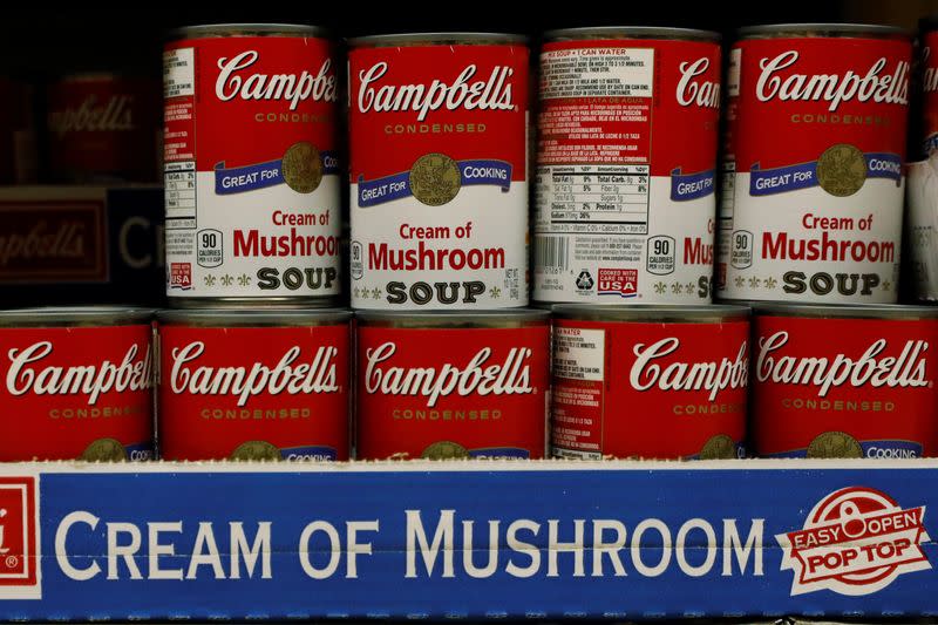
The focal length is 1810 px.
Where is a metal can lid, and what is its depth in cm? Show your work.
Position in the image: (652, 313)
Edges: (554, 311), (748, 313)
Apparent span = √((748 - 554)² + (313 - 311)²) = 194 px
True span ≈ 6.8 cm
Depth = focal length × true span / apparent span = 1810 × 6.8 / 194 = 63.4 cm
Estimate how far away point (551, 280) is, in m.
0.680
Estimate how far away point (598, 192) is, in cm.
66.6
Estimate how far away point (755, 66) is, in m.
0.673
